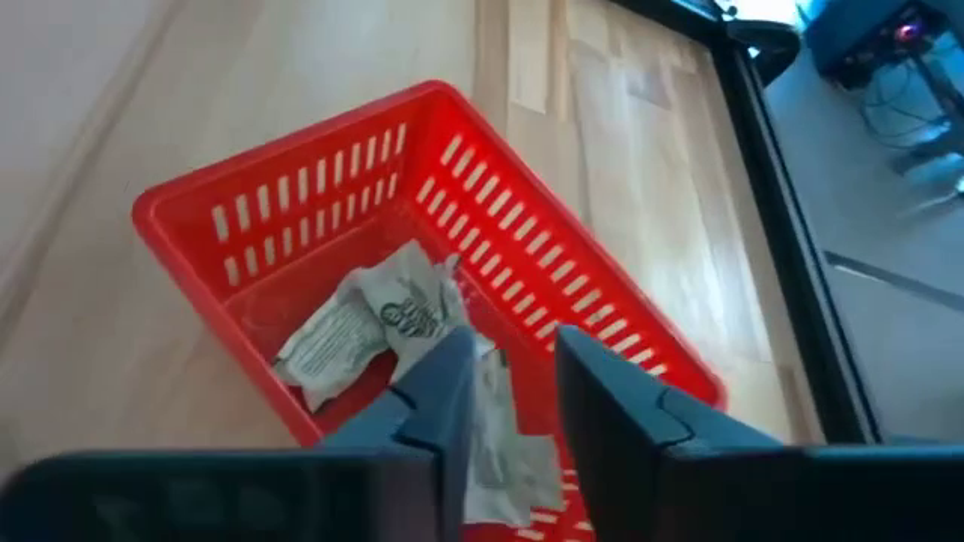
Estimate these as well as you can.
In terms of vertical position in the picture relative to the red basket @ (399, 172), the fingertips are further down.
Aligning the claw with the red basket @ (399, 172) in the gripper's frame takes 42 millimetres left and 23 millimetres up.
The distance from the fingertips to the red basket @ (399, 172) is 112 millimetres.
